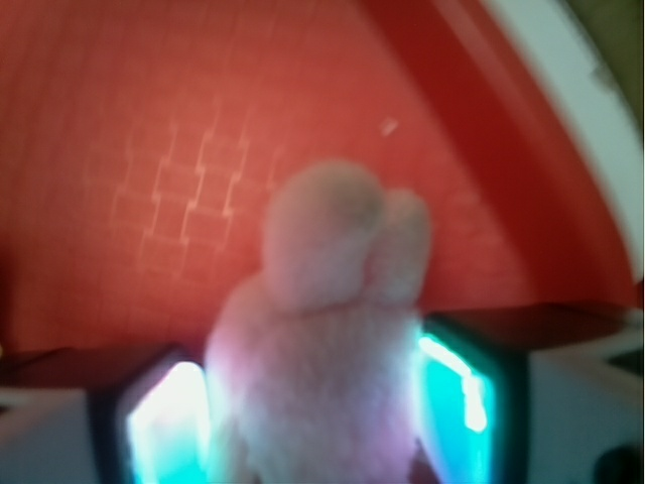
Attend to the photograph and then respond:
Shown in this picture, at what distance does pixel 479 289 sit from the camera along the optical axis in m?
0.09

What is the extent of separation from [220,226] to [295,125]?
0.03 metres

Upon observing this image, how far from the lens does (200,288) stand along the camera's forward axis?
0.294ft

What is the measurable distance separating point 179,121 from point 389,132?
0.06m

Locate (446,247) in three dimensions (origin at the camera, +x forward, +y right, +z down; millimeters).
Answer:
(91, 39, 0)

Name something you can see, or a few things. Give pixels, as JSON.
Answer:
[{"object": "textured red tray", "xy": [152, 152]}, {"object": "pink bunny", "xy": [323, 342]}]

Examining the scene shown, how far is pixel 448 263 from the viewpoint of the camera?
9.1cm

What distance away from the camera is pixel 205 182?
8.9 cm

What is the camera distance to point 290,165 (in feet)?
0.30

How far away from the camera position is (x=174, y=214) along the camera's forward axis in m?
0.09

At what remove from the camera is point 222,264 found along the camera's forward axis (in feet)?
0.29

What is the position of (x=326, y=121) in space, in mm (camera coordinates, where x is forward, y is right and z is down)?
(90, 5, -34)

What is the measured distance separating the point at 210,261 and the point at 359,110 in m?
0.06

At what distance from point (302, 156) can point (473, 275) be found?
5.7 cm

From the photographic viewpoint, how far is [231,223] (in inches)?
3.54
